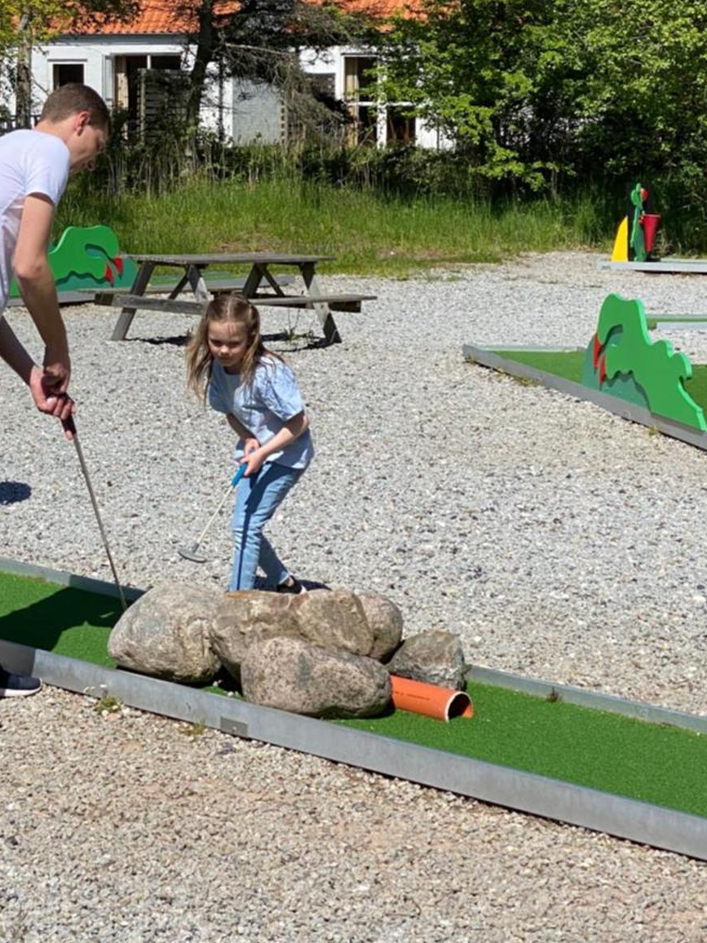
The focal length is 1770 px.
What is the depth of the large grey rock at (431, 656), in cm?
541.4
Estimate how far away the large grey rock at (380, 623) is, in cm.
550.8
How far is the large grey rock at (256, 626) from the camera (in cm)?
548.4
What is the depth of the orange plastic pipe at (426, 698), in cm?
528.5
